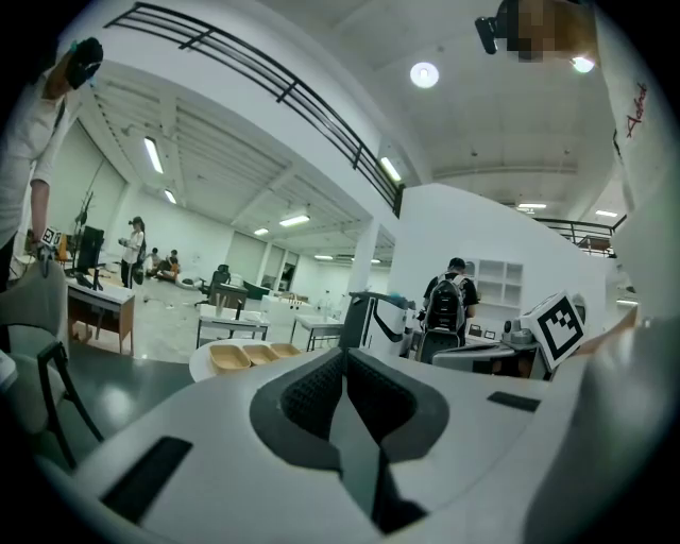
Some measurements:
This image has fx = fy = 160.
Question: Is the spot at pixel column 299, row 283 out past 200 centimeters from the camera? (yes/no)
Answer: Yes.

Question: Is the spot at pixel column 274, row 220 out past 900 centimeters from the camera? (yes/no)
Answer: No.

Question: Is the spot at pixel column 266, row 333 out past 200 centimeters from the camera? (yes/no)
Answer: No.

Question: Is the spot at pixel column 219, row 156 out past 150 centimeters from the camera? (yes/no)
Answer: Yes.

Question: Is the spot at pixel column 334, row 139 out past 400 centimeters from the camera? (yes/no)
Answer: No.

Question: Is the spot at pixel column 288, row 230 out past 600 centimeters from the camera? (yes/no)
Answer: No.

